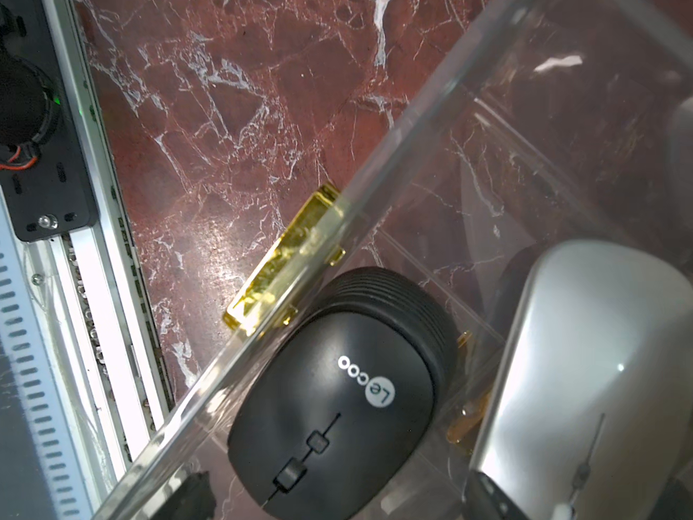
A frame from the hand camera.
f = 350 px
Query: Can you tell me which way the gripper should slide sideways to line up with the silver mouse at [583, 428]?
Result: right
Query: in the frame, does the black mouse at [331, 423] sit left or right of the silver mouse at [583, 428]?
Result: left
